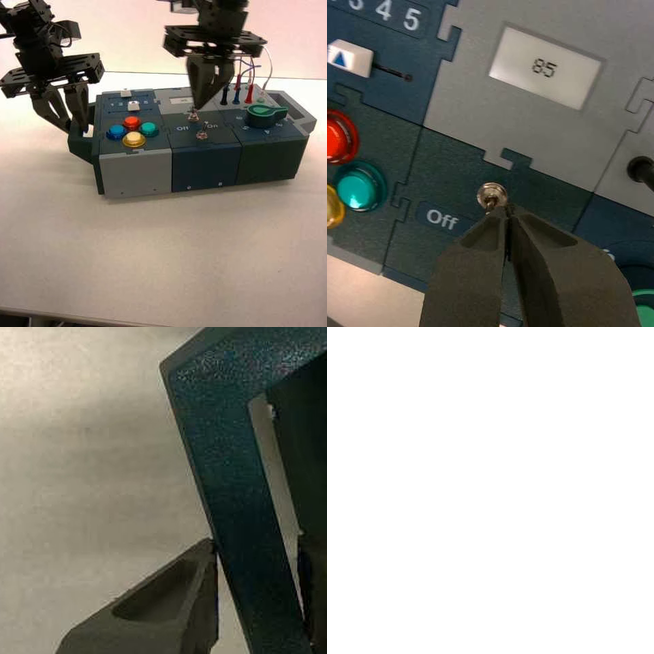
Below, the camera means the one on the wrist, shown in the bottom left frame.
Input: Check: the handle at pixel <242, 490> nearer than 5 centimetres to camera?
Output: no
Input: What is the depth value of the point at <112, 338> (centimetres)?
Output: 18.6
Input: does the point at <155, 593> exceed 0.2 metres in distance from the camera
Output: no
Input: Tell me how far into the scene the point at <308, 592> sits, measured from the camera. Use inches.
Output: 4.7
